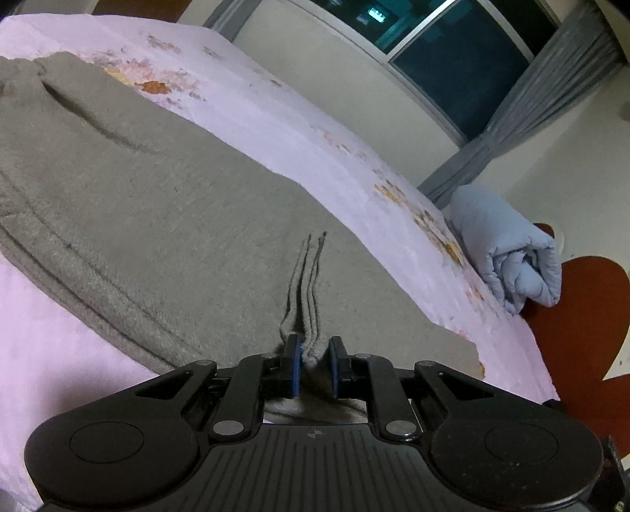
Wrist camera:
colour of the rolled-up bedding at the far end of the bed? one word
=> Blue
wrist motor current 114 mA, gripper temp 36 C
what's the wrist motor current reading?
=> 114 mA
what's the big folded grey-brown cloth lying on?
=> It's lying on the bed, on top of a floral sheet.
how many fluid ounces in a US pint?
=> There are 16 US fluid ounces in a US pint.
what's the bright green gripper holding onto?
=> The gripper is black, not green, and it has a pinched fold of grey-brown cloth between its fingers.
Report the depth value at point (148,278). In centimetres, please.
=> ~12.5 cm
